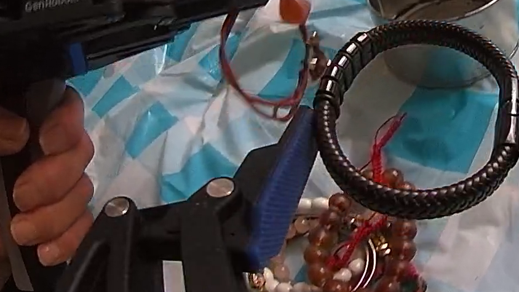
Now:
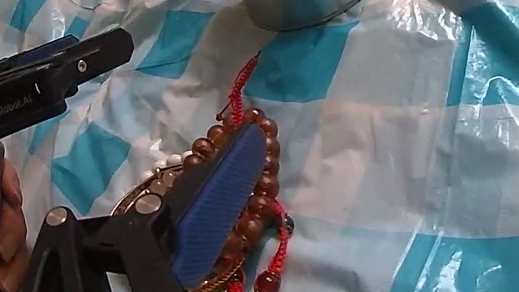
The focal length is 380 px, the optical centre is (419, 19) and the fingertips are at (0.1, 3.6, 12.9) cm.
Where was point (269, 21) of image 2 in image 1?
[408, 74]
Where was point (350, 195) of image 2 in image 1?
[483, 267]
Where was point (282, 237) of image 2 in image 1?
out of view
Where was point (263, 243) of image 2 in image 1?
out of view
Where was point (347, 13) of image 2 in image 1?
[488, 80]
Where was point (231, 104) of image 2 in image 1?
[371, 162]
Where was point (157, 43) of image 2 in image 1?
[281, 70]
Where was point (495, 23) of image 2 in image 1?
out of view
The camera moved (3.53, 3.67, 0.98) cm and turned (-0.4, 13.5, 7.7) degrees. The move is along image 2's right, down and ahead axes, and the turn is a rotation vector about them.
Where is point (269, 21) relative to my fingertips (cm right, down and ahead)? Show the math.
In image 1: (408, 74)
Lens distortion: small
Without the rotation = (408, 74) rotated by (0.4, -13.5, -7.7) degrees = (324, 80)
Shift in y = 80 - 21 = 59 px
Pixels from centre = 80 - 19 = 61 px
Depth = (focal length · move down - pixels from centre · move ahead) / shift = (380 · 3.67 - 61 · 0.98) / 59 = (1394.6 - 59.78) / 59 = 1334.82 / 59 = 22.6 cm
Right of the camera ≈ -9.4 cm
Down from the camera ≈ 0.1 cm
From the fingertips = (right, down, depth) - fingertips = (-9.4, 0.1, 22.6) - (0.1, 3.6, 12.9) = (-9.5, -3.5, 9.7) cm
If I closed now, would that point be between the fingertips? no
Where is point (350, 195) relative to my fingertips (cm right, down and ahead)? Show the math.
In image 1: (483, 267)
Lens distortion: too large to triangulate
Depth ≈ 13.1 cm
Right of the camera ≈ -2.6 cm
Down from the camera ≈ 6.7 cm
From the fingertips = (right, down, depth) - fingertips = (-2.6, 6.7, 13.1) - (0.1, 3.6, 12.9) = (-2.7, 3.1, 0.2) cm
If I closed now, would that point be between the fingertips? no
